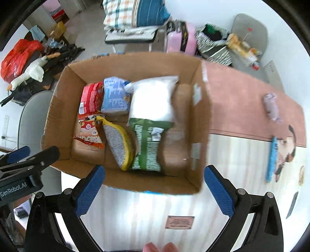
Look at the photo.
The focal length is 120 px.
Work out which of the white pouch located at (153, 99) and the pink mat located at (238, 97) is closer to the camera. Closer: the white pouch
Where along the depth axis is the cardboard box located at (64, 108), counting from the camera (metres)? It's about 0.235 m away.
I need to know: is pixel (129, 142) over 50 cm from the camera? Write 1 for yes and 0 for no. 0
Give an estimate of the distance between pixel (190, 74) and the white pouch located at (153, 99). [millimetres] My estimate is 117 mm.
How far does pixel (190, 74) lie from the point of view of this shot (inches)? About 9.8 in.
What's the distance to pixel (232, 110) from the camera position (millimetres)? Maybe 275 mm.
